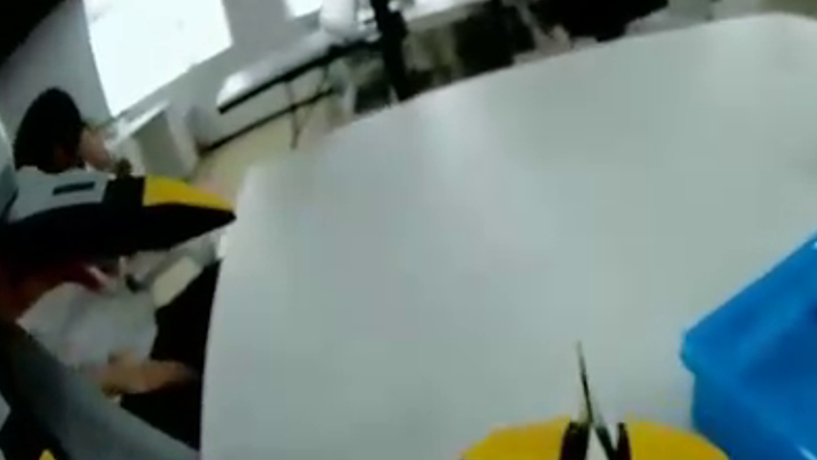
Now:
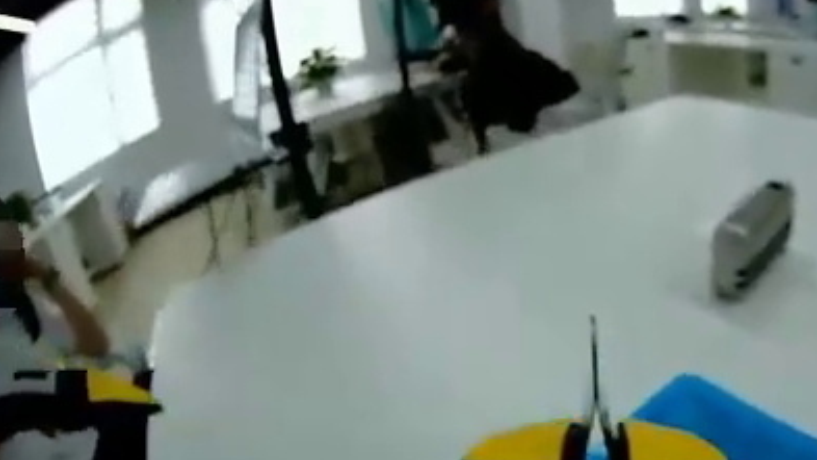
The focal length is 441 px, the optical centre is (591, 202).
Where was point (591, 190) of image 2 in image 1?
[704, 78]
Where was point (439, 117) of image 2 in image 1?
[527, 27]
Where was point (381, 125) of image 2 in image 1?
[465, 34]
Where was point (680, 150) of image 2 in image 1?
[789, 55]
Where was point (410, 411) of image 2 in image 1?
[527, 262]
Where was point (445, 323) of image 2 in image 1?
[564, 181]
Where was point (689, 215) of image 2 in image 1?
[805, 107]
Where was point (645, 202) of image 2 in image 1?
[761, 93]
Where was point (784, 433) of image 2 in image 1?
out of view
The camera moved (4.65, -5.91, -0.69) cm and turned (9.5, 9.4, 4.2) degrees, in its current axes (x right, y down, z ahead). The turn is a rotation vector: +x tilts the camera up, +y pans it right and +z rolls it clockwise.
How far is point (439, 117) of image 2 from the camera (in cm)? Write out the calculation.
Match in image 1: (527, 27)
Lens distortion: too large to triangulate
Depth ~ 212.2 cm
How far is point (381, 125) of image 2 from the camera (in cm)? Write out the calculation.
Match in image 1: (465, 34)
Lens distortion: too large to triangulate
Depth ~ 239.9 cm
